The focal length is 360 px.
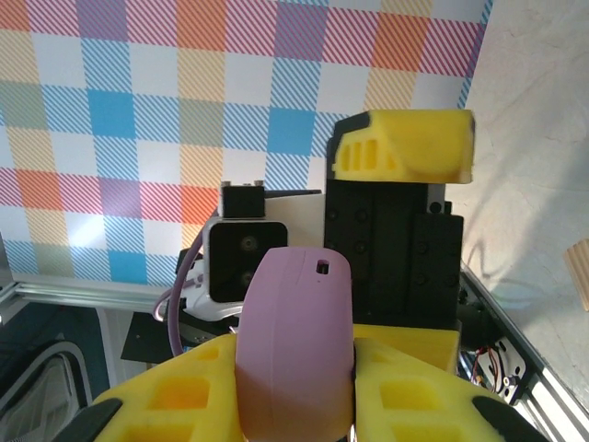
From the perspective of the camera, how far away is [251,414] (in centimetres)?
7.7

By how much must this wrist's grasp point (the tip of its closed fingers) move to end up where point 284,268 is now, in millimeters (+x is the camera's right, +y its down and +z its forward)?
(-3, -23, 0)

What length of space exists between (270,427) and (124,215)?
0.795 metres

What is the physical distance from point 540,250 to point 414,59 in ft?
1.338

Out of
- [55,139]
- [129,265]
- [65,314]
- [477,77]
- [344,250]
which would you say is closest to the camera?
[344,250]

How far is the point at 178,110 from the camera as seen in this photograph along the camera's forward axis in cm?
69.0

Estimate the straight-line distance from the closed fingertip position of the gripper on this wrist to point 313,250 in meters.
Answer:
0.029

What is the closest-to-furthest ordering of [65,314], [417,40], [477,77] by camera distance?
1. [477,77]
2. [417,40]
3. [65,314]

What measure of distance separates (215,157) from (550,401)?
631 millimetres

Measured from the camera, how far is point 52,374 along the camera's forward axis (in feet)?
7.941

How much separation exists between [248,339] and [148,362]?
0.963m

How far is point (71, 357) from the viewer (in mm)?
2481

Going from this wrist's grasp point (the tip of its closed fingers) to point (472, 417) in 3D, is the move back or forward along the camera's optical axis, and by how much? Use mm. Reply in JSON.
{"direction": "back", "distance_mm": 35}

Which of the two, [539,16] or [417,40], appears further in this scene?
[417,40]

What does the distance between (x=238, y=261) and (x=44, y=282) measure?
0.898m

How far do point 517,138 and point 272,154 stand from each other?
418 millimetres

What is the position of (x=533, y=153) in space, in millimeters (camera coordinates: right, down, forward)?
(289, -82, 426)

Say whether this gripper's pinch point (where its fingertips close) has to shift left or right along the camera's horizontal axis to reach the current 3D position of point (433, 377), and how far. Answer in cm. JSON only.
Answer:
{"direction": "right", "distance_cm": 2.7}

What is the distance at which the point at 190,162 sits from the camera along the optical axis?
0.731 metres

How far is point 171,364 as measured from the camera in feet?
0.249

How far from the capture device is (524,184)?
0.438 m

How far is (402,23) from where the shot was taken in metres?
0.620

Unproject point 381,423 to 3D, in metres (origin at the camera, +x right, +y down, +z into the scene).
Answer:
(0.015, 0.032, 0.058)

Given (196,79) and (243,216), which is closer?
(243,216)

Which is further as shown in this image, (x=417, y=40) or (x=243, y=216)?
(x=417, y=40)

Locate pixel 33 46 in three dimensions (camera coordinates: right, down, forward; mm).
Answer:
(-470, -322, 657)

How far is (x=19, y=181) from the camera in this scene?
0.764 metres
